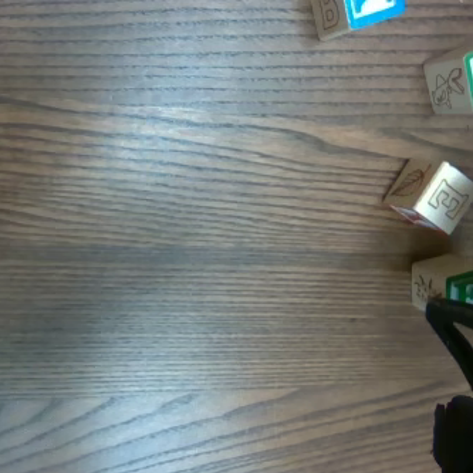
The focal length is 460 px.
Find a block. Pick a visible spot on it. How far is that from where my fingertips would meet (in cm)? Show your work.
Where the fingertips would meet: at (189, 420), depth ≈ 9.5 cm
Block: at (433, 192), depth ≈ 24.5 cm
Forward = object depth - fingertip depth = 24.5 - 9.5 = 15.0 cm
Right of the fingertips ≈ 12.9 cm
Down from the fingertips ≈ -6.8 cm
Straight-line distance = √(forward² + right² + down²) = √(15.0² + 12.9² + (-6.8)²) = 20.9 cm
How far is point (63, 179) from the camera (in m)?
0.232
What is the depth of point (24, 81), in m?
0.217
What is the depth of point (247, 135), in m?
0.247
